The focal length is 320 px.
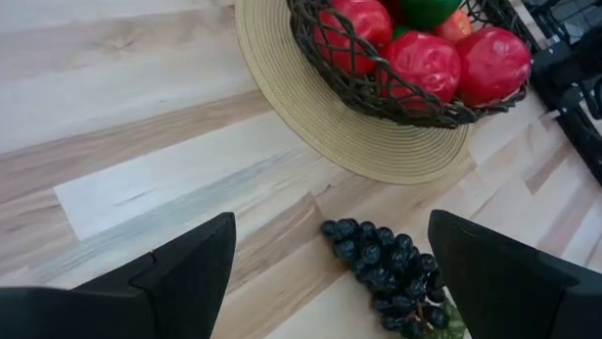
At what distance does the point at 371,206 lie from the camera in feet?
1.13

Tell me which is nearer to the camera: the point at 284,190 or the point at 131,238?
the point at 131,238

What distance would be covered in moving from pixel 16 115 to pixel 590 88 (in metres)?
0.84

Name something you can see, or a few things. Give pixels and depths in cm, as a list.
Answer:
- grapes (389, 270): 27.5 cm

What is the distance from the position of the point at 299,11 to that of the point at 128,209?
245 mm

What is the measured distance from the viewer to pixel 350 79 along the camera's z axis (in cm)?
32.5

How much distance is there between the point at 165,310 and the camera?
6.4 centimetres

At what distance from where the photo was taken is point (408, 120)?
0.33 m

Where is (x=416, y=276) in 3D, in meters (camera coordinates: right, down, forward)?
(0.102, 0.095, 0.278)

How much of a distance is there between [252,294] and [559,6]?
133.98 inches

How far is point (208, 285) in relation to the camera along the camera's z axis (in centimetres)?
8.3

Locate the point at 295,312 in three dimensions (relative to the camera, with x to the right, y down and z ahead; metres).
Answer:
(-0.005, 0.123, 0.272)

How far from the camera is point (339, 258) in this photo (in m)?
0.31

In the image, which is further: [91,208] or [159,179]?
[159,179]

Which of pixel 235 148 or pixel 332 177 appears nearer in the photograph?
pixel 235 148

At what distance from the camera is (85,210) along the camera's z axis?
0.23m

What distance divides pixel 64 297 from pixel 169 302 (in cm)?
2.7

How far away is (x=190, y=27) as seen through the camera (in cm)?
32.1
